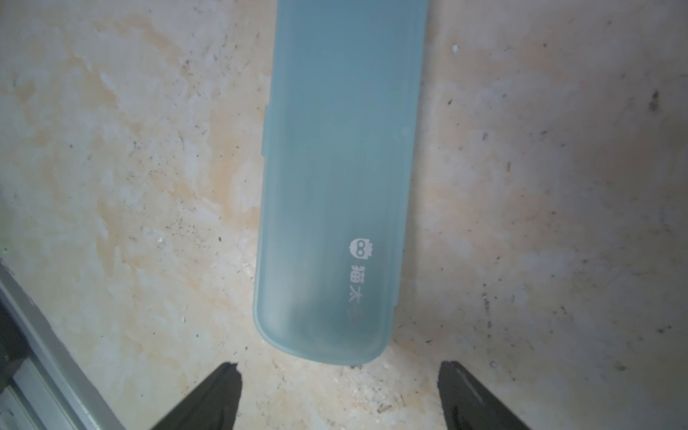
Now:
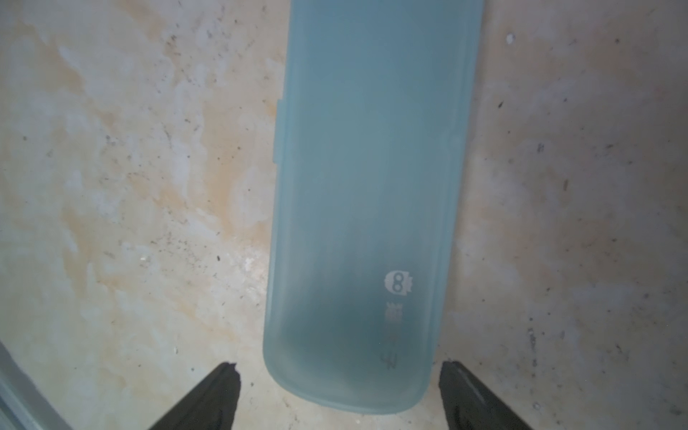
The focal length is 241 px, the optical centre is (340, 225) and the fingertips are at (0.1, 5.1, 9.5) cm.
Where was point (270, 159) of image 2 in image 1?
[262, 155]
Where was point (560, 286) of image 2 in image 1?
[508, 255]
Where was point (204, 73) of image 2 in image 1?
[211, 88]
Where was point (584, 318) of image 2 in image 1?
[531, 282]
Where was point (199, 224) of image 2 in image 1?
[204, 210]
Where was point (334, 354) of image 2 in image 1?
[313, 317]
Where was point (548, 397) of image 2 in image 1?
[503, 356]
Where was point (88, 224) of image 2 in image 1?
[117, 214]
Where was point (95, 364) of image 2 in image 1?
[118, 333]
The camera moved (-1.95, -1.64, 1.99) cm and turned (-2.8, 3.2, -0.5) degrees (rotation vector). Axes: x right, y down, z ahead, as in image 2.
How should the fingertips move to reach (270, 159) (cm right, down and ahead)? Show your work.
In image 1: (262, 155)
Lens distortion: small
With the camera's turn undone = (262, 155) rotated by (2.8, -3.2, 0.5) degrees = (246, 140)
Shift in x = 246 - 270 = -24 px
Pixels from centre = 246 - 340 = -94 px
Depth = (focal length * move right - pixels from centre * move ahead) / shift = (241 * (-1.95) - (-94) * 1.99) / (-24) = (-469.95 - (-187.06)) / (-24) = -282.89 / (-24) = 11.8 cm
Right of the camera ≈ -3.4 cm
Down from the camera ≈ -3.0 cm
Offset = (right, down, depth) - fingertips = (-3.4, -3.0, 11.8) - (0.1, 5.1, 9.5) = (-3.5, -8.1, 2.3) cm
Is that point where the fingertips would close? no
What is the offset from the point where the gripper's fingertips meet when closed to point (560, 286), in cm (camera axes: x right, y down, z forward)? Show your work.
In image 1: (508, 255)
Lens distortion: small
With the camera's turn undone = (508, 255) rotated by (2.8, -3.2, 0.5) degrees = (488, 244)
Shift in x = 488 - 560 = -72 px
Pixels from centre = 488 - 340 = 148 px
Depth = (focal length * move right - pixels from centre * move ahead) / shift = (241 * (-1.95) - 148 * 1.99) / (-72) = (-469.95 - 294.52) / (-72) = -764.47 / (-72) = 10.6 cm
Right of the camera ≈ 9.7 cm
Down from the camera ≈ 2.5 cm
Offset = (right, down, depth) - fingertips = (9.7, 2.5, 10.6) - (0.1, 5.1, 9.5) = (9.6, -2.6, 1.1) cm
Is that point where the fingertips would close? no
